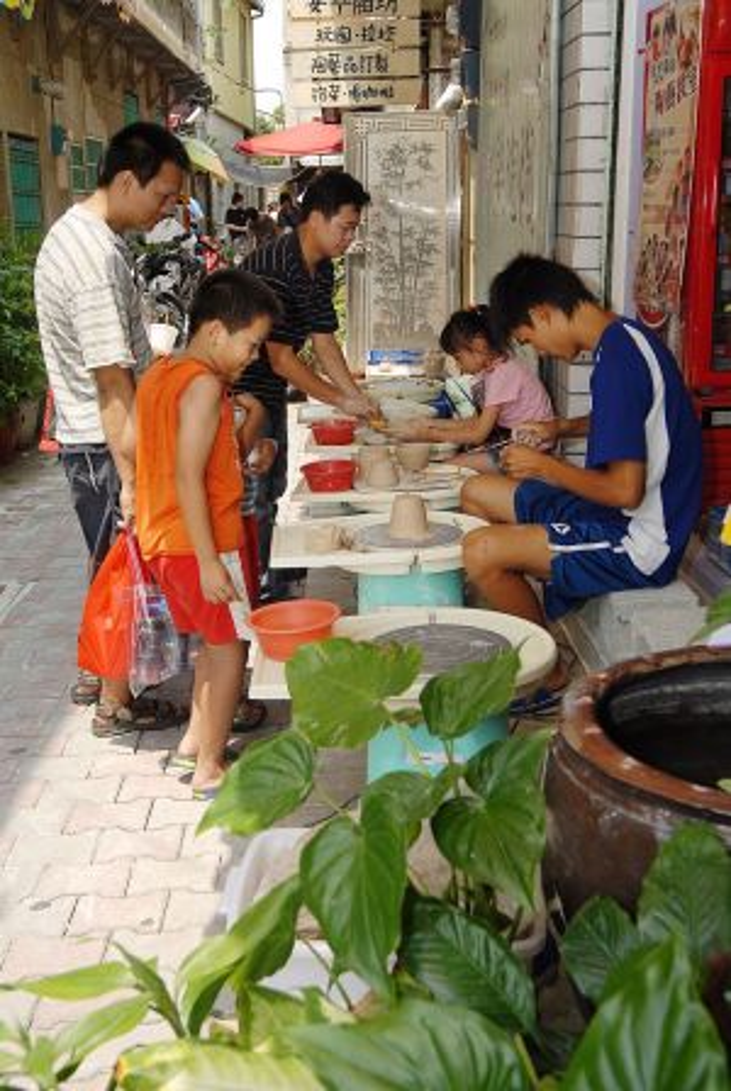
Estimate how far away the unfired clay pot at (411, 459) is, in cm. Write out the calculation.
Edge pixels: (395, 449), (431, 449)
True size ≈ 13.7 cm
Size in the image = 431 − 395 = 36 px
Focal length ≈ 1150 px
Depth = focal length × true size ÷ size in the image = 1150 × 13.7 ÷ 36 = 437.6 cm
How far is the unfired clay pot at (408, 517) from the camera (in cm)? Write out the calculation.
Edge pixels: (409, 493), (409, 542)
True size ≈ 14.8 cm
Size in the image = 542 − 493 = 49 px
Depth = focal length × true size ÷ size in the image = 1150 × 14.8 ÷ 49 = 347.3 cm
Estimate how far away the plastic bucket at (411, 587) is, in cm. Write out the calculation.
Edge pixels: (356, 593), (464, 585)
True size ≈ 33.4 cm
Size in the image = √((464 − 356)² + (593 − 585)²) = 108 px
Depth = focal length × true size ÷ size in the image = 1150 × 33.4 ÷ 108 = 355.6 cm
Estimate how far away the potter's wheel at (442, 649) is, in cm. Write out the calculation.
Edge pixels: (375, 640), (510, 647)
True size ≈ 32.6 cm
Size in the image = √((510 − 375)² + (647 − 640)²) = 135 px
Depth = focal length × true size ÷ size in the image = 1150 × 32.6 ÷ 135 = 277.7 cm
